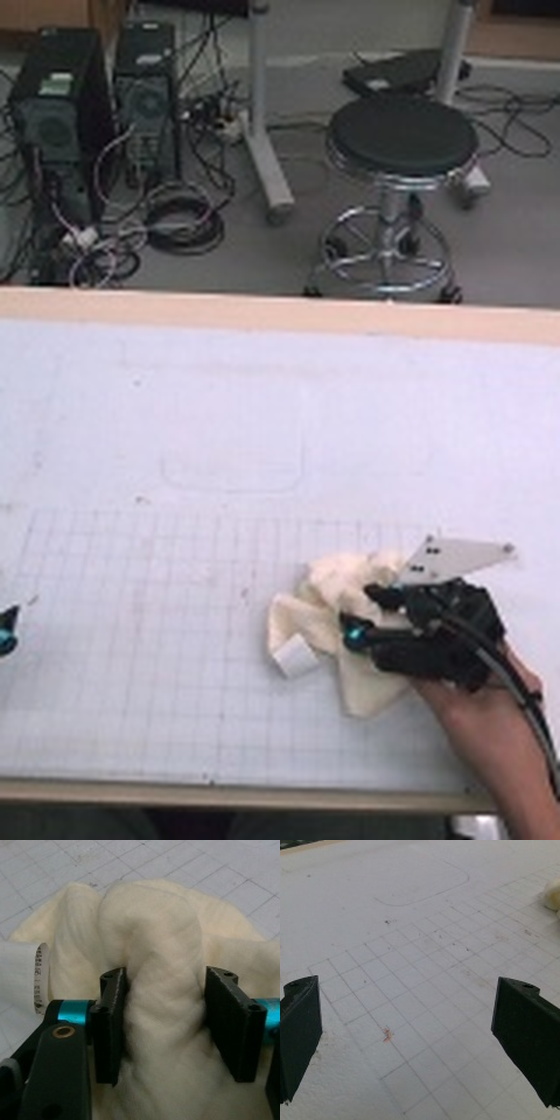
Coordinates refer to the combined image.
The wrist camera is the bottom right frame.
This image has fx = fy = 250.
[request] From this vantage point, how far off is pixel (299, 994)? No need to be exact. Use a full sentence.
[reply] In this image, the depth of pixel (299, 994) is roughly 8 cm.
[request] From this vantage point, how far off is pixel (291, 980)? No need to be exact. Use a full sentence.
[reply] In this image, the depth of pixel (291, 980) is roughly 20 cm.
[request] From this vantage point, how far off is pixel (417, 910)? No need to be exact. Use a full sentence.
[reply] In this image, the depth of pixel (417, 910) is roughly 29 cm.
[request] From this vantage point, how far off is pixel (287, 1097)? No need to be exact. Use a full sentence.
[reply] In this image, the depth of pixel (287, 1097) is roughly 7 cm.
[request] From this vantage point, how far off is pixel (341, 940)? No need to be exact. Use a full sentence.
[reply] In this image, the depth of pixel (341, 940) is roughly 24 cm.
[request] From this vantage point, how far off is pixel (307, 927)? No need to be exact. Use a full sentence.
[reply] In this image, the depth of pixel (307, 927) is roughly 25 cm.
